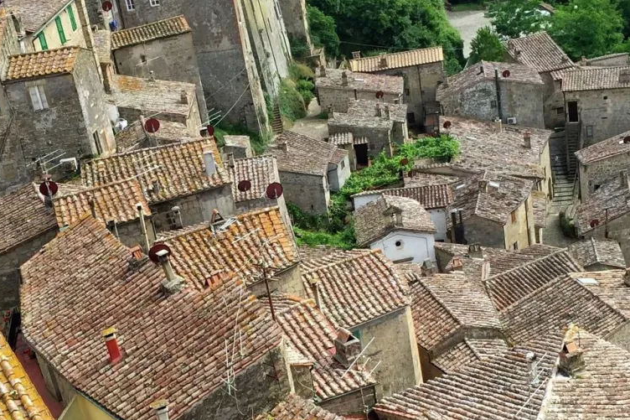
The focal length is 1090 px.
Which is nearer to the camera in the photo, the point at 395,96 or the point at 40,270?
the point at 40,270

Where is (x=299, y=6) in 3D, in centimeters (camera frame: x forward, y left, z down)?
(6942, 102, -1273)

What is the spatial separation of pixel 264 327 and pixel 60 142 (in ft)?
50.0

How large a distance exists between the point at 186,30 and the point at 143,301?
2966cm

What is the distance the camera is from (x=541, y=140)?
2211 inches

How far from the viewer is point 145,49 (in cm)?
4648

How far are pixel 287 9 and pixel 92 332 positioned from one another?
52332 millimetres

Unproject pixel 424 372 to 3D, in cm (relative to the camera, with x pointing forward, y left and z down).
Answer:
(2961, -298, 444)

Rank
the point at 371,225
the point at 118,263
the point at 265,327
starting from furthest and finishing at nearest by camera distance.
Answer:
1. the point at 371,225
2. the point at 118,263
3. the point at 265,327

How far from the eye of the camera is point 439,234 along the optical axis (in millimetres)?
46392

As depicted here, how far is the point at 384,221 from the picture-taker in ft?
142

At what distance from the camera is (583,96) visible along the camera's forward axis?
60295 millimetres

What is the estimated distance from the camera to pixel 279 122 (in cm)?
5646

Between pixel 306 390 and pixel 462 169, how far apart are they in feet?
110

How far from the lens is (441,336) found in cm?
2963

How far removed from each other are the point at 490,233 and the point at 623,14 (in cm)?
3563

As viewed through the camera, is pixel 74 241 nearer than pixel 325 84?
Yes

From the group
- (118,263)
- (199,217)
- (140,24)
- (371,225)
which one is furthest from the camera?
(140,24)

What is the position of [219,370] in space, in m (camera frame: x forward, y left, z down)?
(16.43, 1.45, 2.44)

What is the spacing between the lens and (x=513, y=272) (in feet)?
126

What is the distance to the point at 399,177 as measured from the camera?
1998 inches

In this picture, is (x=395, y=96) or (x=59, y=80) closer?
(x=59, y=80)

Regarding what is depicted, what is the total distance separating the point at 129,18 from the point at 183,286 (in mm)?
35666
